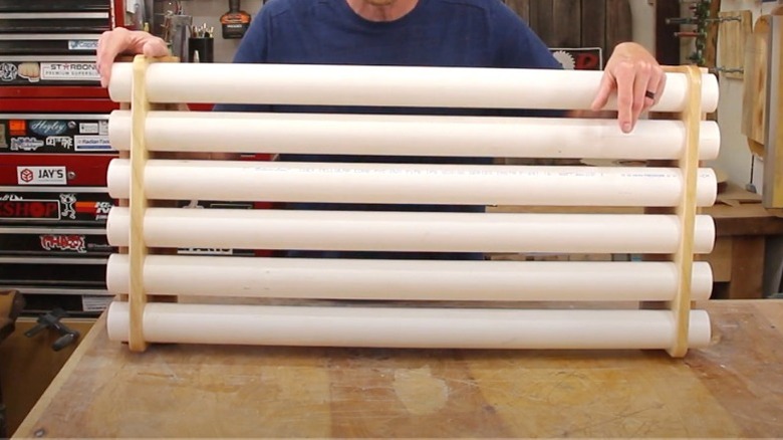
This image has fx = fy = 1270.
[request] longest dimension the white pvc pipe at (x=410, y=136)
Measure in cm.
[reply] About 84 cm.
[request] What's the spatial distance between the wooden vertical frame piece at (x=138, y=204) and the white pvc pipe at (x=410, y=136)? Measure in cm.
[reply] About 39 cm.
[request] Could you tell me how long the wooden vertical frame piece at (x=138, y=204) is in the real world? Measure in cm.
[reply] About 41 cm.
[request] In this image, is the wooden vertical frame piece at (x=138, y=204) narrower than 5.2 cm?
[reply] Yes.
